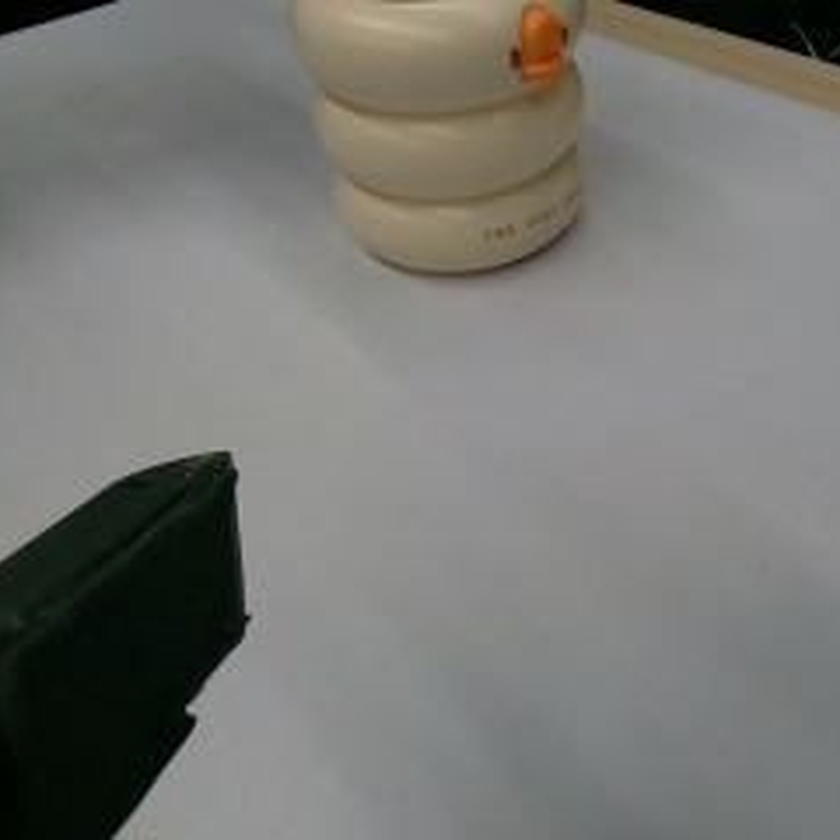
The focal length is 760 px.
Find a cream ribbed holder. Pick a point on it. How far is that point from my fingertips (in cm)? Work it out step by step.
Where the fingertips would meet: at (595, 464), depth: about 11.2 cm
Cream ribbed holder: at (446, 75), depth: about 23.9 cm
Forward = object depth - fingertip depth = 23.9 - 11.2 = 12.7 cm
Right of the fingertips: about -3.7 cm
Down from the fingertips: about -11.5 cm
Total distance = sqrt(forward^2 + right^2 + down^2) = sqrt(12.7^2 + (-3.7)^2 + (-11.5)^2) = 17.5 cm
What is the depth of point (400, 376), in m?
0.26
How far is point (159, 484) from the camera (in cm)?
7.9
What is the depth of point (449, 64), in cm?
23.7
